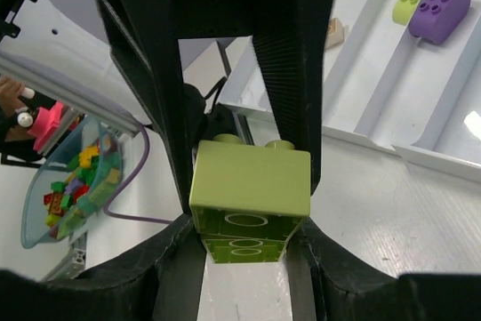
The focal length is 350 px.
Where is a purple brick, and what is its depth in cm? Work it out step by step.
Pixel: (442, 9)
Endpoints: (421, 2), (458, 23)
Size in the image = sqrt((458 - 421)**2 + (23 - 2)**2) = 43 px
Actual size ~ 4.9 cm
Depth = focal length * actual size / size in the image = 350 * 4.9 / 43 = 39.9 cm
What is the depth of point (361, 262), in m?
0.08
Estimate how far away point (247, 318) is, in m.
0.44
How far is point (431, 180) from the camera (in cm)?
36.1
